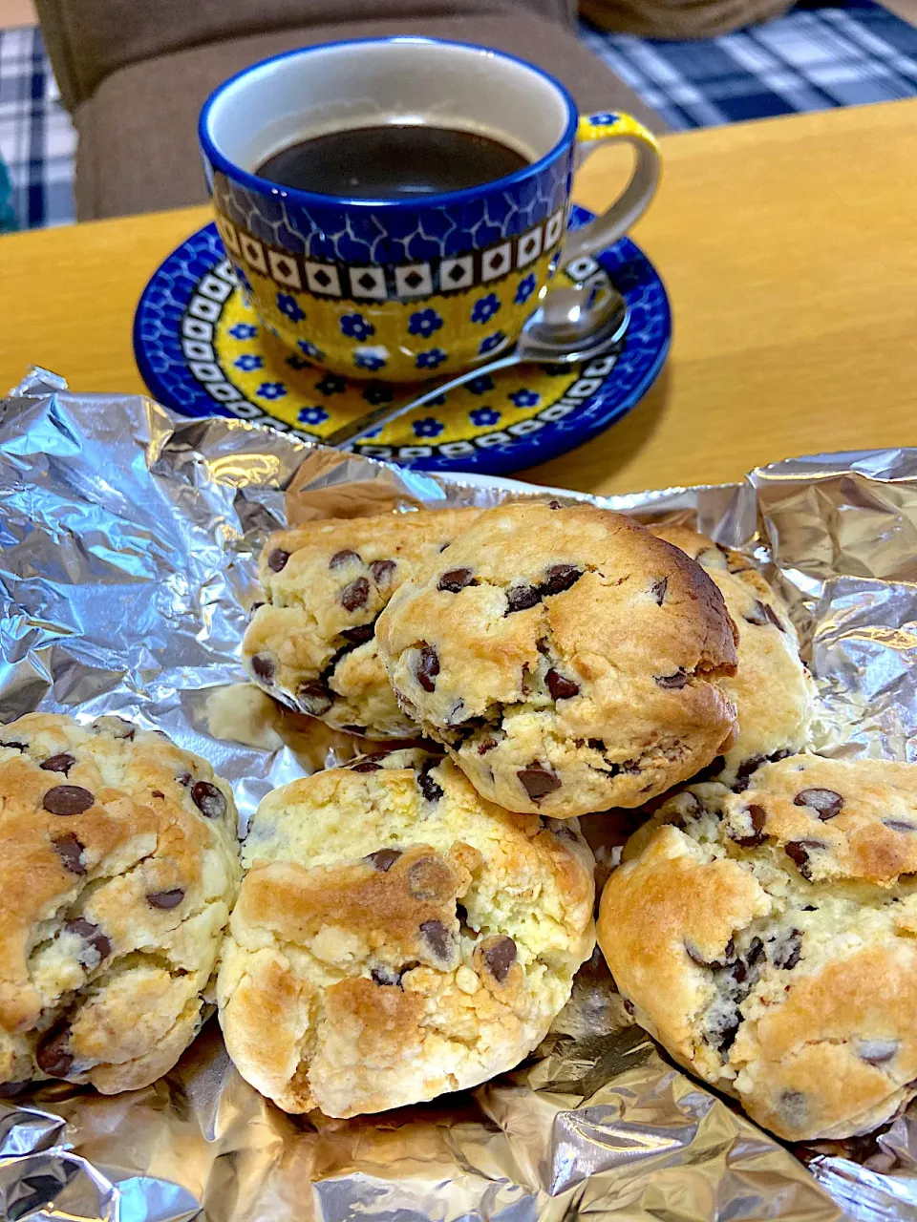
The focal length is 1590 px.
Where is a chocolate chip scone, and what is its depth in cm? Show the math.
Position in the image: (397, 937)
Endpoints: (229, 1043), (573, 824)
Size in the image = sqrt((573 - 229)^2 + (1043 - 824)^2) = 408 px
True size ≈ 8.4 cm
Distance = focal length * true size / size in the image = 1590 * 8.4 / 408 = 32.7 cm
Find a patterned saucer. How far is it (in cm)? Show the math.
Position in the image: (437, 435)
Endpoints: (134, 347), (647, 388)
Size in the image = sqrt((647 - 134)^2 + (388 - 347)^2) = 515 px
True size ≈ 14.4 cm
Distance = focal length * true size / size in the image = 1590 * 14.4 / 515 = 44.5 cm
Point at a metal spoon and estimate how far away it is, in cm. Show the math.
Position in the image: (536, 341)
Endpoints: (326, 444), (624, 302)
Size in the image = sqrt((624 - 326)^2 + (444 - 302)^2) = 330 px
True size ≈ 9.4 cm
Distance = focal length * true size / size in the image = 1590 * 9.4 / 330 = 45.3 cm
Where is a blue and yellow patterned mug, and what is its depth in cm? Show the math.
Position in the image: (413, 243)
Endpoints: (214, 206), (650, 196)
Size in the image = sqrt((650 - 214)^2 + (206 - 196)^2) = 436 px
True size ≈ 11.7 cm
Distance = focal length * true size / size in the image = 1590 * 11.7 / 436 = 42.7 cm
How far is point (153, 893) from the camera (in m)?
0.330
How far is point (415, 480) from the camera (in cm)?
40.9
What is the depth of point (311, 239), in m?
0.404
